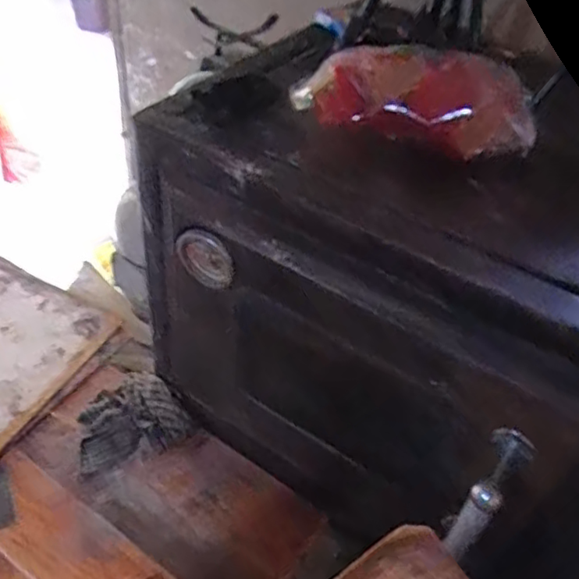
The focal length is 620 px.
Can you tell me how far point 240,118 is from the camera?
28.63 inches

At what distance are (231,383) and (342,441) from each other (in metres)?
0.203

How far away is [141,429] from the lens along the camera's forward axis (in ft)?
3.206

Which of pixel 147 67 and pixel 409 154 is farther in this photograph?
pixel 147 67

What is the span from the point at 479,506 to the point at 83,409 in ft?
2.197

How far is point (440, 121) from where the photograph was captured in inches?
25.94

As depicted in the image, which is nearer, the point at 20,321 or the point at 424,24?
the point at 424,24

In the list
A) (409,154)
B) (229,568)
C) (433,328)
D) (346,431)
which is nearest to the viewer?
(433,328)

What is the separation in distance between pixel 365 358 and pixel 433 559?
25.4 centimetres

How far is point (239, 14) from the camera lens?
51.41 inches

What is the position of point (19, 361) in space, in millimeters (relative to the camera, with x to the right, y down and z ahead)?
(-458, 122, 1043)

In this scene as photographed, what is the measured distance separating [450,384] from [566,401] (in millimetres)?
110

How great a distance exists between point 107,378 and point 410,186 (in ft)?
2.125

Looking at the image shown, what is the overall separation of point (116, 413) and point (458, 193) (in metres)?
0.641

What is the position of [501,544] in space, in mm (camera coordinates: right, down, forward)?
(233, 280, 677)

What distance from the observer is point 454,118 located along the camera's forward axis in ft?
2.148

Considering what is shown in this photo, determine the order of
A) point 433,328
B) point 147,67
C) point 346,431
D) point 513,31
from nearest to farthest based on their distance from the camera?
1. point 433,328
2. point 346,431
3. point 513,31
4. point 147,67

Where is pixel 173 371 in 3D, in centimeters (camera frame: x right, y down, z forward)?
(-18.5, 13.0, 98.1)

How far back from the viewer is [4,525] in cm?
87.3

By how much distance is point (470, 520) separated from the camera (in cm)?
59.7

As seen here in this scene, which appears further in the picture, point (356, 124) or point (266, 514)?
point (266, 514)

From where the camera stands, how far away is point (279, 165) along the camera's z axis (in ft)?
2.182

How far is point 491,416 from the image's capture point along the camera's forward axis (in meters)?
0.628
